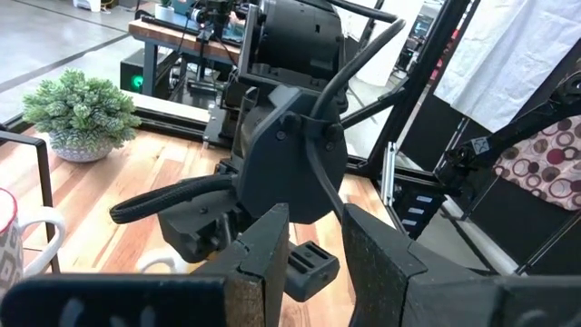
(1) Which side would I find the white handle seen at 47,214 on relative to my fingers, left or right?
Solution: left
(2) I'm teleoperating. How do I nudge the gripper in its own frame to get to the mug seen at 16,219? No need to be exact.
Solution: 8 inches to the left, 2 inches down and 4 inches forward
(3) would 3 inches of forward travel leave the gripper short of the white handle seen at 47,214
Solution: yes
